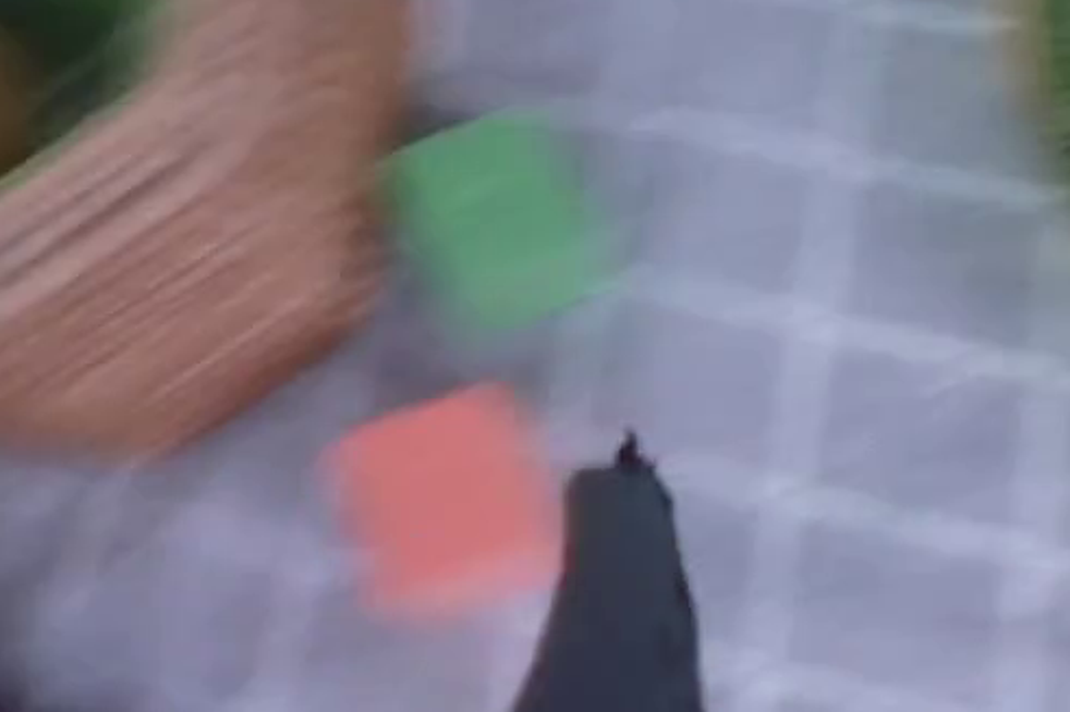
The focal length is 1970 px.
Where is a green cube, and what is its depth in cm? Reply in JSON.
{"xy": [500, 229], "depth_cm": 42.5}
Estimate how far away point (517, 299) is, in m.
0.421
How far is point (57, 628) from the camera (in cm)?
42.7
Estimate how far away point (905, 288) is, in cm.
42.3
